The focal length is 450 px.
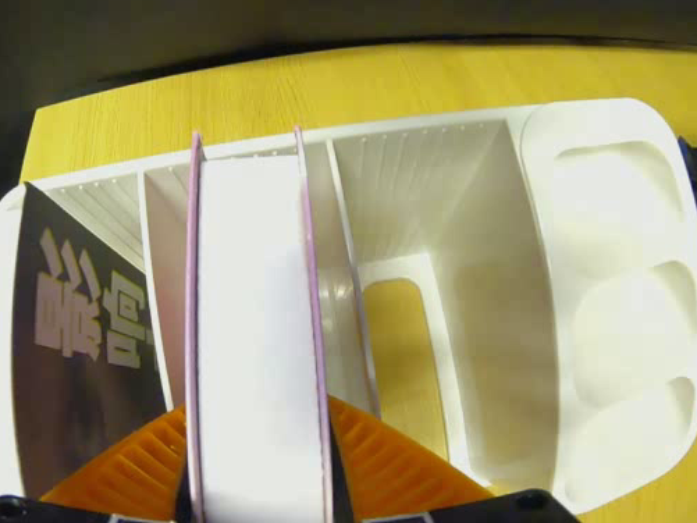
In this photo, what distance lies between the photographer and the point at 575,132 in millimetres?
178

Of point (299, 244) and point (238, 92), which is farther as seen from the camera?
point (238, 92)

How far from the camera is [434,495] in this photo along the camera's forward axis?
88 millimetres

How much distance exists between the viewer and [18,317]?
95mm

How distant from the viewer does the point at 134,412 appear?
0.159m

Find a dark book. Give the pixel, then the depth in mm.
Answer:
(77, 338), 125 mm

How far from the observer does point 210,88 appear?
0.396 m

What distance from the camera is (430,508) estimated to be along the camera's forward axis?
83mm

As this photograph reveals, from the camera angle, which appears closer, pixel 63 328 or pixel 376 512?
pixel 376 512

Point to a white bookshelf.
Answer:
(612, 269)

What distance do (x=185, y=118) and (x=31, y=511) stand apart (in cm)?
40.5

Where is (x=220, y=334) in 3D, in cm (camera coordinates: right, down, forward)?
(-3.5, 2.3, 11.8)

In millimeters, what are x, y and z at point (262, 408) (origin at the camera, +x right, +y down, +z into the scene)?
(-21, 44, 111)

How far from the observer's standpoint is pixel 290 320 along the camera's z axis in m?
0.125

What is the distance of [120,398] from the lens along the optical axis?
0.148m

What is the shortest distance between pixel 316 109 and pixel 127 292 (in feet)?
0.956

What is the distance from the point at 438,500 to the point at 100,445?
0.363 feet

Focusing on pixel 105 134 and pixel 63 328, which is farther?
pixel 105 134

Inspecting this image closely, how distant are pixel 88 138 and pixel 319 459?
16.52 inches
